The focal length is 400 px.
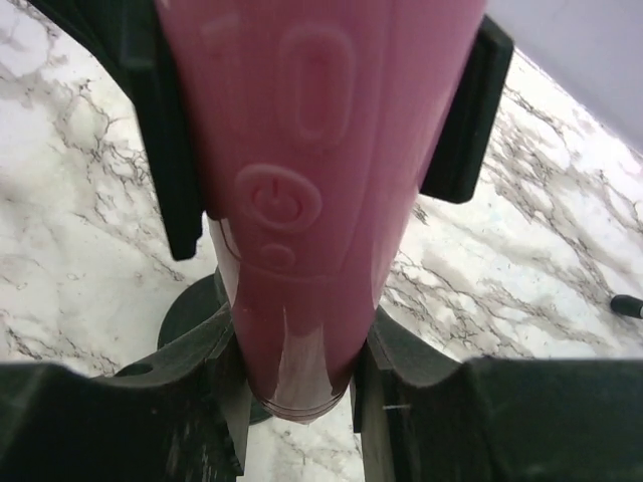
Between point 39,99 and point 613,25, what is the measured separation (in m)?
0.62

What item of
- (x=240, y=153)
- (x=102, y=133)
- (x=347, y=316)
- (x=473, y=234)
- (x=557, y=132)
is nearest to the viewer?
(x=240, y=153)

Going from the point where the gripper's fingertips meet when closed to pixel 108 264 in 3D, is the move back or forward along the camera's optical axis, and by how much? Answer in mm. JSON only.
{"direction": "forward", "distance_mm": 142}

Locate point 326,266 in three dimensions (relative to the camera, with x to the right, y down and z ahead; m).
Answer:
(0.000, 0.004, 0.069)

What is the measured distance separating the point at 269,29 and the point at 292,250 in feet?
0.11

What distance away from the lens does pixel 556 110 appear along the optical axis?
501mm

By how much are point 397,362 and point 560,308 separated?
1.172 feet

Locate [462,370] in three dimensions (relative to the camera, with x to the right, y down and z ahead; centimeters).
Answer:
(1.1, 1.0, 3.3)

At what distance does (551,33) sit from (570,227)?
0.28 metres

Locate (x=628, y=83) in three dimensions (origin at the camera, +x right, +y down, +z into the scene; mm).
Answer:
(378, -200, 485)

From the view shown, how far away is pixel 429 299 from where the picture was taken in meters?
0.34

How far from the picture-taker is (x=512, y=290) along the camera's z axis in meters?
0.36

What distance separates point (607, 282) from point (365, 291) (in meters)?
0.42

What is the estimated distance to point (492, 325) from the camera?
0.34 meters

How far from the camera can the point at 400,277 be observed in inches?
13.48

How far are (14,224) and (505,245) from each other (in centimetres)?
41.9

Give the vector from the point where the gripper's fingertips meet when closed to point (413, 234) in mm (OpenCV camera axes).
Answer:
(88, -28, 217)

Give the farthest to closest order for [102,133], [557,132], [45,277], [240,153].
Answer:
[557,132]
[102,133]
[45,277]
[240,153]

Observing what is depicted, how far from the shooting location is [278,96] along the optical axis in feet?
0.16

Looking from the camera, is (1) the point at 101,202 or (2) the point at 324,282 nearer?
(2) the point at 324,282

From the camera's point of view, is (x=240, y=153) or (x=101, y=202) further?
(x=101, y=202)

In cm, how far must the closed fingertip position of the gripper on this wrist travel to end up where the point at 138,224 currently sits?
21.7

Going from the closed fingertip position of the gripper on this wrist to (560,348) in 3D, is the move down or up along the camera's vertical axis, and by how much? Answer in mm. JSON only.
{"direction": "down", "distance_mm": 74}

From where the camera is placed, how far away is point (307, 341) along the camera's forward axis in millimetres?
87

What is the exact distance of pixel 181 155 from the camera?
5.6 cm

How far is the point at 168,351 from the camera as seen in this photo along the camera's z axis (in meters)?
0.08

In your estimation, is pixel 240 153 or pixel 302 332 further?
pixel 302 332
